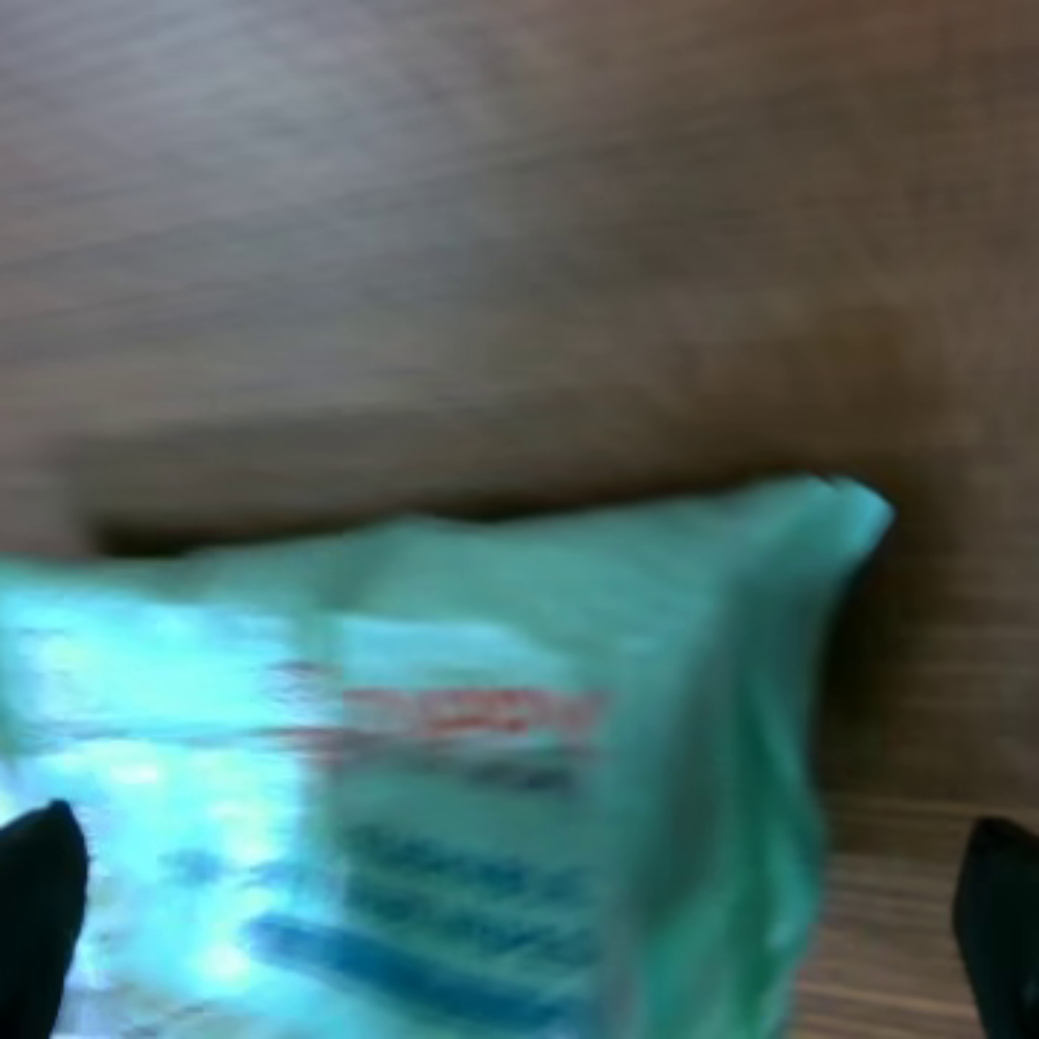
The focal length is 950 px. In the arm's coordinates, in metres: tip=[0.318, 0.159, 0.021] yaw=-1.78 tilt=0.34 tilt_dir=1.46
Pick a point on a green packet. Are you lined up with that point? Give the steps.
Green packet: pixel (416, 738)
Spot straight below the gripper: (532, 826)
Error right in the image ~ -0.015 m
Error up in the image ~ 0.006 m
Image right, in the arm's axes = (cos(yaw), sin(yaw)) = (cos(-1.78), sin(-1.78)) = (-0.208, -0.978)
Image up, in the arm's axes = (-sin(yaw), cos(yaw)) = (0.978, -0.208)
Move = error right * image right + error up * image up = -0.015 * (-0.208, -0.978) + 0.006 * (0.978, -0.208) = (0.009, 0.013) m
Goal = tip + move = (0.318, 0.159) + (0.009, 0.013) = (0.327, 0.172) m
Length of the move = sqrt(0.009**2 + 0.013**2) = 0.016 m
Lined up (within 0.02 m)? 0.016 < 0.02, so yes
